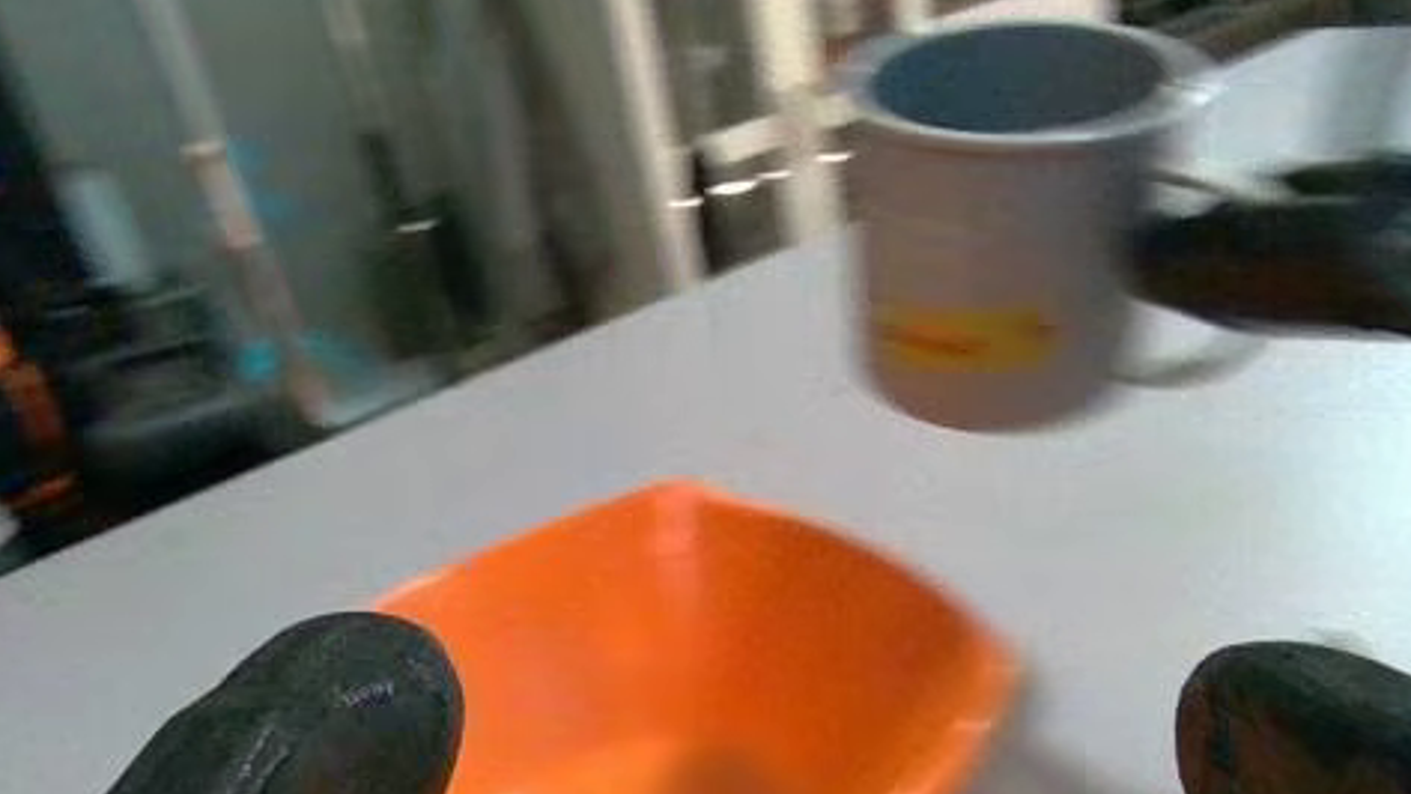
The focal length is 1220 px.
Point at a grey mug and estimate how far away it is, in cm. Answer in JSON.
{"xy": [1003, 216], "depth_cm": 26.5}
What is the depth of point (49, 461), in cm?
67.6
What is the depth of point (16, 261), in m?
0.866
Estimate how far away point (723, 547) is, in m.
0.363
